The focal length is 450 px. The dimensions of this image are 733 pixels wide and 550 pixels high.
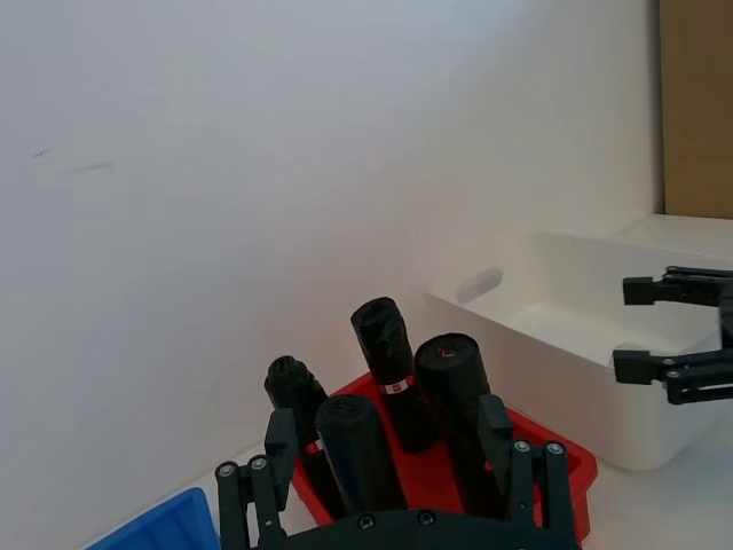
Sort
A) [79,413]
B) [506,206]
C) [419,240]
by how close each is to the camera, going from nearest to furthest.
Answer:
[79,413], [419,240], [506,206]

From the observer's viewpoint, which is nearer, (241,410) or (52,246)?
(52,246)

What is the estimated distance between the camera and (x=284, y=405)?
0.356 m

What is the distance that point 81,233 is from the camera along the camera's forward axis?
1.364 ft

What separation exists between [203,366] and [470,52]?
506 mm

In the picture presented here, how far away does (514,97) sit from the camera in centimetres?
63.1

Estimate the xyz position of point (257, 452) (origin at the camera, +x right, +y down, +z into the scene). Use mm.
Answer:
(-132, 217, 532)

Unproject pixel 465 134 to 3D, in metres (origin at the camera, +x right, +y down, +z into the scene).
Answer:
(0.130, -0.179, 0.604)

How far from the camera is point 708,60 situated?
68.3 cm

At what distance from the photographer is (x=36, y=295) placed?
0.406 meters

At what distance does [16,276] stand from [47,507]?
232mm

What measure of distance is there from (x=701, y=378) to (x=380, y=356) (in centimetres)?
23.6

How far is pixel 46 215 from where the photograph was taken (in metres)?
0.400

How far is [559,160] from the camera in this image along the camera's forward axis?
69.5 cm

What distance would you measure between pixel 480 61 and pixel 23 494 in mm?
704

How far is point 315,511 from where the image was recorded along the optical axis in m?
0.342

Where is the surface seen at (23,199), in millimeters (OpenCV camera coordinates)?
(-302, -60, 391)

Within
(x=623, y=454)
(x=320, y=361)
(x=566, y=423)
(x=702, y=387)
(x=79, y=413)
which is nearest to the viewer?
(x=702, y=387)

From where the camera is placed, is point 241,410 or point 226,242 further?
point 241,410

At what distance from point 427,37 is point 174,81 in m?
0.303

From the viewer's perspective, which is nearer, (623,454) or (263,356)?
(623,454)

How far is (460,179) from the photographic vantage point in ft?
2.010

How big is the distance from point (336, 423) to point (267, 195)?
0.293 metres
